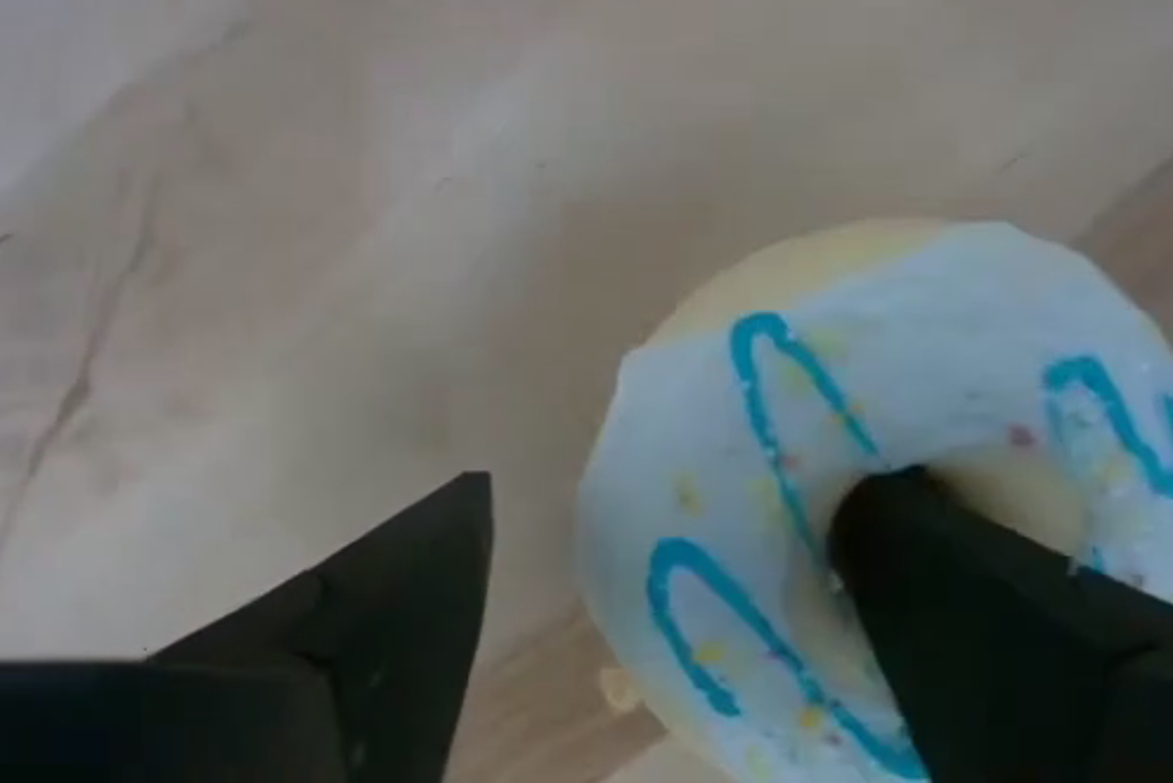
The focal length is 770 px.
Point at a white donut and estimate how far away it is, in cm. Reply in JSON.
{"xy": [902, 344], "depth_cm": 9.3}
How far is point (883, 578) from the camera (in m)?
0.093
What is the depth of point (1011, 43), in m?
0.114
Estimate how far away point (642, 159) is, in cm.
11.6
